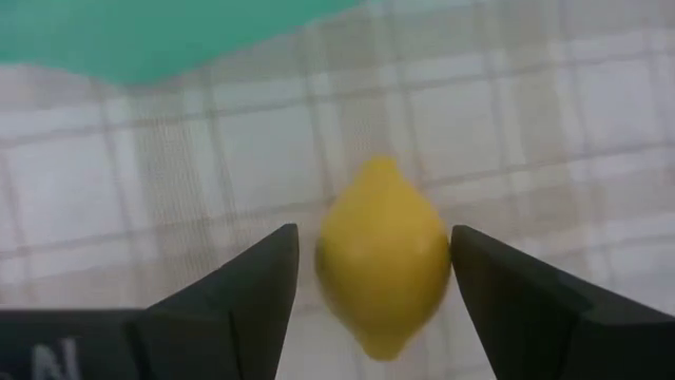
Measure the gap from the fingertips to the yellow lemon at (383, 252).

The distance from the fingertips to the yellow lemon at (383, 252) is 0.022 m.

